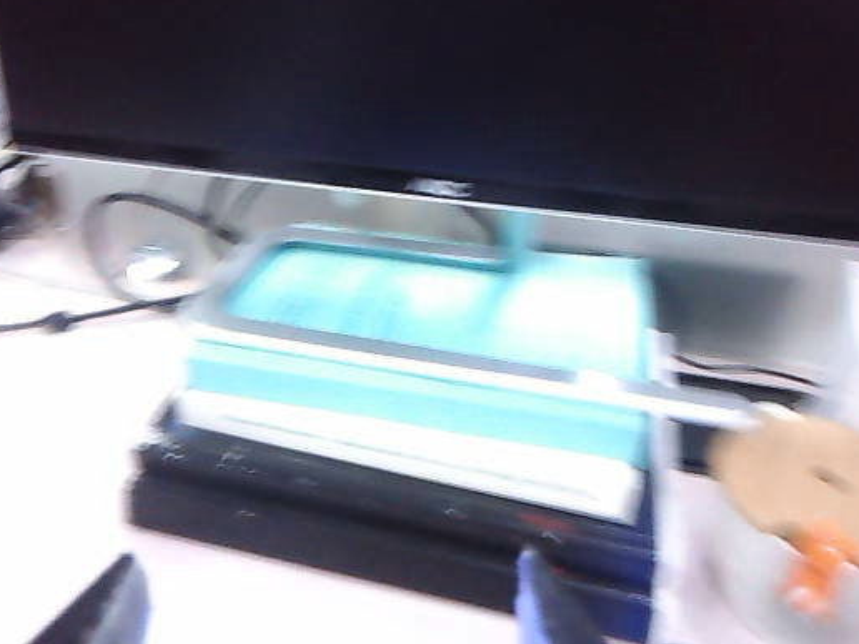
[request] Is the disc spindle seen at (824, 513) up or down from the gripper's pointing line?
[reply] down
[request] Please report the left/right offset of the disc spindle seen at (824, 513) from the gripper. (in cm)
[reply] right: 19.6 centimeters
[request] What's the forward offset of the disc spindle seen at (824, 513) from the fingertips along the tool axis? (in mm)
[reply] approximately 183 millimeters
